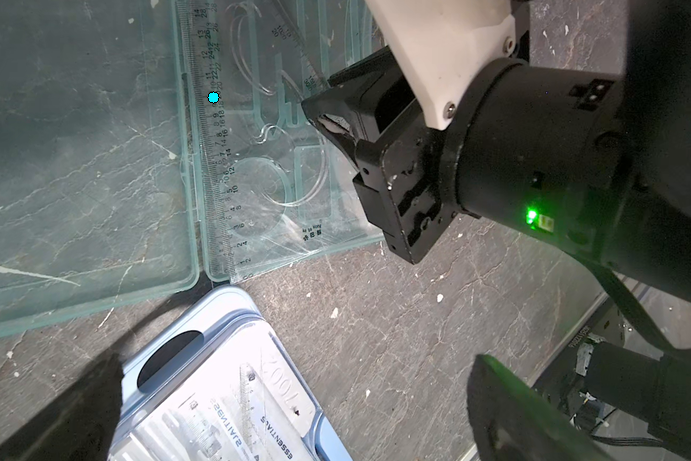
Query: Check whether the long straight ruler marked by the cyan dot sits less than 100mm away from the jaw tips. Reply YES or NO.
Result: NO
